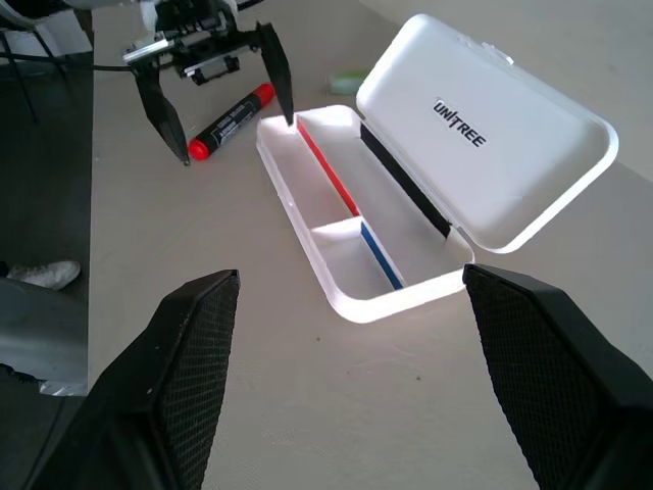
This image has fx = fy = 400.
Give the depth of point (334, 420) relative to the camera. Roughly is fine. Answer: 8 in.
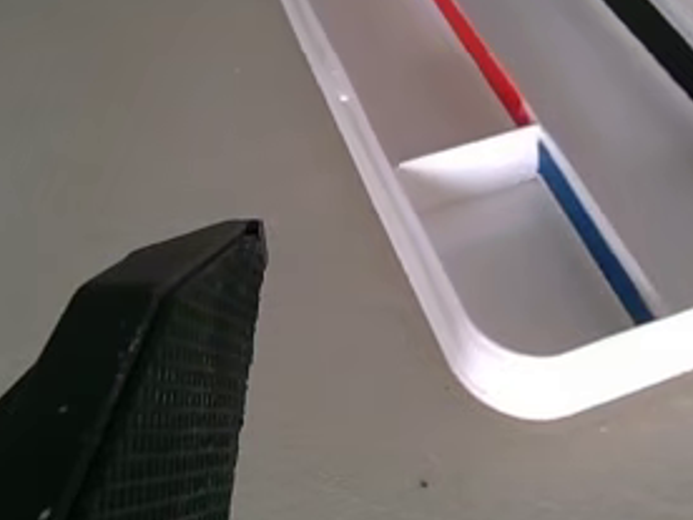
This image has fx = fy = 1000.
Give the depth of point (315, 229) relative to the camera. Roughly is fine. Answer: 9 in.
